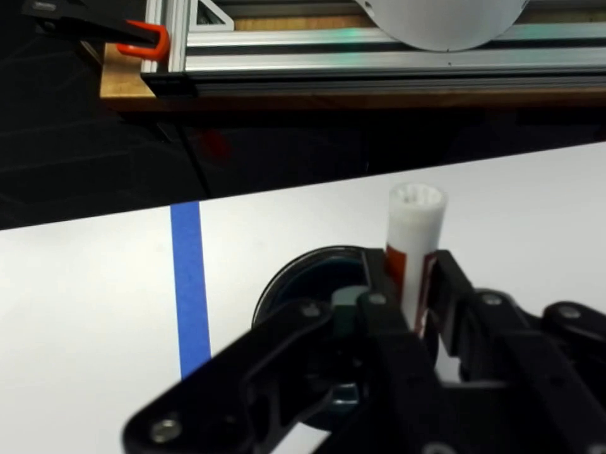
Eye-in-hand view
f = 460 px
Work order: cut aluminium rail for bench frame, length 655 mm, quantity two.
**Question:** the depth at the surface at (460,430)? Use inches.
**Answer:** ~2.9 inches

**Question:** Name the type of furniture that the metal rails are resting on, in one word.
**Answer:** Table

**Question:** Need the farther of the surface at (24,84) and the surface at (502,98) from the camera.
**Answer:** The surface at (24,84)

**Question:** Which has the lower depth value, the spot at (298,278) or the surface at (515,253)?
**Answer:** The spot at (298,278)

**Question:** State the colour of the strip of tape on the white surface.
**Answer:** Blue

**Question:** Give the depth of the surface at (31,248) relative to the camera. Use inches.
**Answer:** ~15.0 inches

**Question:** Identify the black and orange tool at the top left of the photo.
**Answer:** It appears to be a clamp.

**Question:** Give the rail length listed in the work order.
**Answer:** The rail length listed is 655 mm.

